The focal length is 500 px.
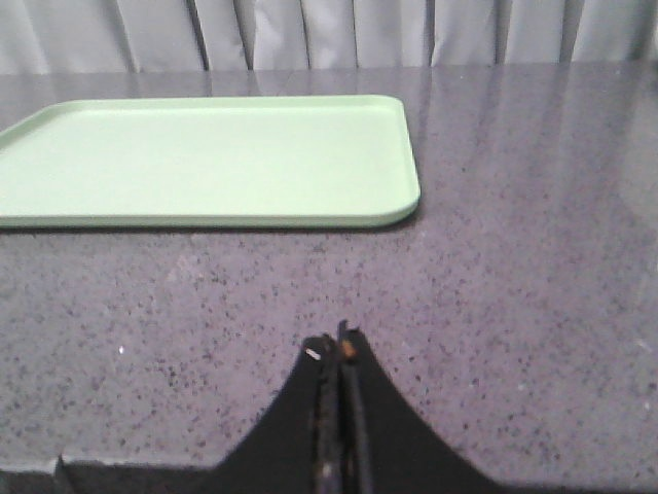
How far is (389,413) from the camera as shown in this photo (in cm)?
8.0

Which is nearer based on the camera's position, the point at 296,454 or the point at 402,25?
the point at 296,454

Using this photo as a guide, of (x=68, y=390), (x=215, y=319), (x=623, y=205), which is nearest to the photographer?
(x=68, y=390)

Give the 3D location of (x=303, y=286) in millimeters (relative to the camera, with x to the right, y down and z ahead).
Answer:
(-12, 28, 275)

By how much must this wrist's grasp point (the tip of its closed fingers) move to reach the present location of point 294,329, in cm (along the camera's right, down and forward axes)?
(-1.8, 1.4, 12.8)

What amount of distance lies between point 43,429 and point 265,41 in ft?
2.082

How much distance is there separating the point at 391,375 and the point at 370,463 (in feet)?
0.508

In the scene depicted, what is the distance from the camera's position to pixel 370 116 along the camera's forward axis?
52.1 cm

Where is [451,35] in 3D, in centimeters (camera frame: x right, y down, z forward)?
(17.4, -27.5, 70.3)

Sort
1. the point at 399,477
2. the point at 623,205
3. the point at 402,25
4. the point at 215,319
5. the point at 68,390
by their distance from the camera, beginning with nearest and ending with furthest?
1. the point at 399,477
2. the point at 68,390
3. the point at 215,319
4. the point at 623,205
5. the point at 402,25

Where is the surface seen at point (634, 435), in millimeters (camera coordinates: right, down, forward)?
(113, 73, 186)

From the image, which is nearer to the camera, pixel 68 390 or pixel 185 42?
pixel 68 390

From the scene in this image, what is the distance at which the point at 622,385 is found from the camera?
0.207 metres

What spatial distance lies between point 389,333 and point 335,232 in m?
0.101

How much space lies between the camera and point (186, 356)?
23.2cm

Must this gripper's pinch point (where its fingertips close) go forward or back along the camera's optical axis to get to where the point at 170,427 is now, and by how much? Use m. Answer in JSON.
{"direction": "forward", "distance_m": 0.082}

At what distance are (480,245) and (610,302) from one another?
0.246 feet

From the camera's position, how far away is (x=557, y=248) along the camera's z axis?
29.6 centimetres

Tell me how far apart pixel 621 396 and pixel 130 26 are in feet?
2.450

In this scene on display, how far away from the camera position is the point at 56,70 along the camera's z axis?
77.3cm

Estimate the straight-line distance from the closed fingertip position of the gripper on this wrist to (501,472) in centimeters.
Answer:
9.6

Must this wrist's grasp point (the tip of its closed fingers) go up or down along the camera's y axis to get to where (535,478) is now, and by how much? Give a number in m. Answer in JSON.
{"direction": "down", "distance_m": 0.051}

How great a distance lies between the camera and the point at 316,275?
0.928 feet

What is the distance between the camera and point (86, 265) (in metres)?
0.302

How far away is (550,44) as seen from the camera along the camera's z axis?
27.25 inches

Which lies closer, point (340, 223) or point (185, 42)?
point (340, 223)

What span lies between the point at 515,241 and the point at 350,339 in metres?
0.224
